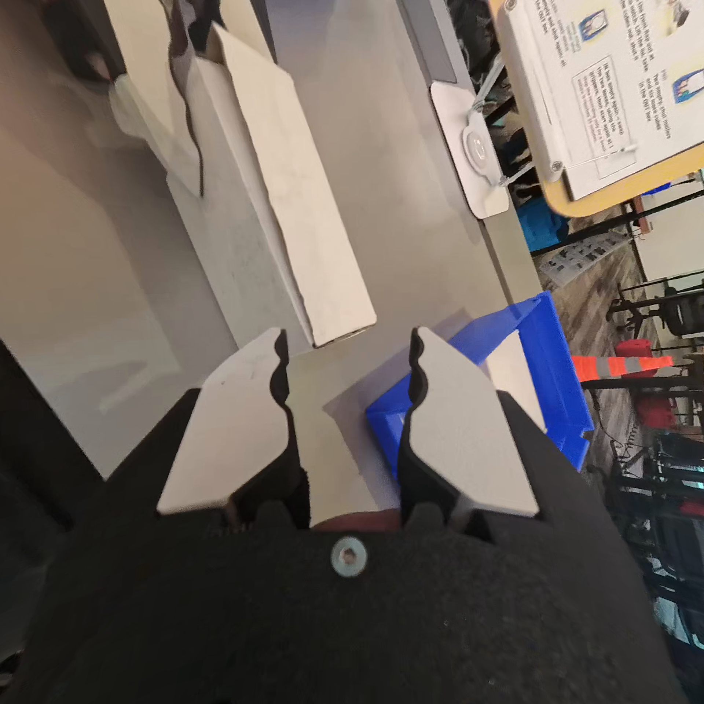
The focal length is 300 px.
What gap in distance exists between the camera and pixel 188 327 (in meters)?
0.216

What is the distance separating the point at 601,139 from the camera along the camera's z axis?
374 mm

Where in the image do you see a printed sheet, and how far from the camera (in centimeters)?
[609, 95], 35.9 centimeters

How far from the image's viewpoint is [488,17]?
213.5 centimetres

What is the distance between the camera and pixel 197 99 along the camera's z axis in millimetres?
151

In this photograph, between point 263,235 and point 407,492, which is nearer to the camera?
point 407,492

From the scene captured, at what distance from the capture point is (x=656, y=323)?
193.26 inches

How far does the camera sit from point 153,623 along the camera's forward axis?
0.042 meters

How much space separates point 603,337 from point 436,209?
3.974 meters

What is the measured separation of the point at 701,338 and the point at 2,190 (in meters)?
6.406

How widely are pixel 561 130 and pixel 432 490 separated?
0.511 meters

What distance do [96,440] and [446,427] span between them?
8.16 inches

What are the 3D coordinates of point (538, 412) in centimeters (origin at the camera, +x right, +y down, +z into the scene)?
(27.1, 8.8, 43.1)

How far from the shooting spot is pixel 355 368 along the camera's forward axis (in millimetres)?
307

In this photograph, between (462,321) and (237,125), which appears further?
(462,321)

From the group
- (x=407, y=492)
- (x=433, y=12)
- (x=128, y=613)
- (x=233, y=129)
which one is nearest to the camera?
(x=128, y=613)

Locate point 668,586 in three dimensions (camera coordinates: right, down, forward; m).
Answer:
(2.512, 1.866, 2.346)

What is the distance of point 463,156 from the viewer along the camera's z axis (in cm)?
50.3
